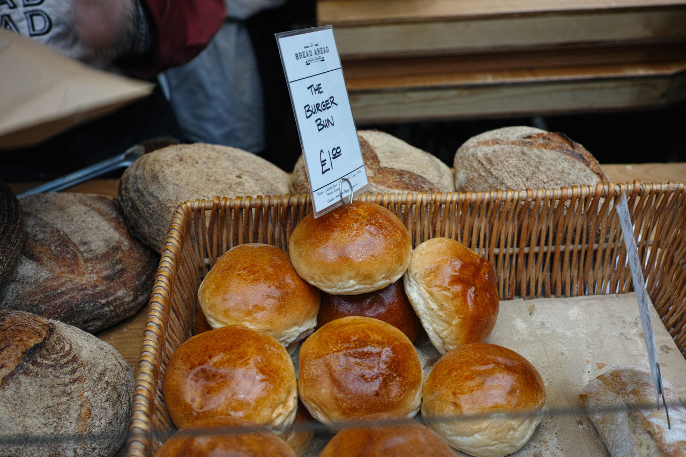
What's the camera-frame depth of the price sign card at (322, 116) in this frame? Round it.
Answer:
The price sign card at (322, 116) sits about 64 cm away.
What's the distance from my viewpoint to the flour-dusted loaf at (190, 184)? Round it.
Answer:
About 83 cm.
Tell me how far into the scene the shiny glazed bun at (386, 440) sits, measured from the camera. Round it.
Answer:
It's about 50 cm away.
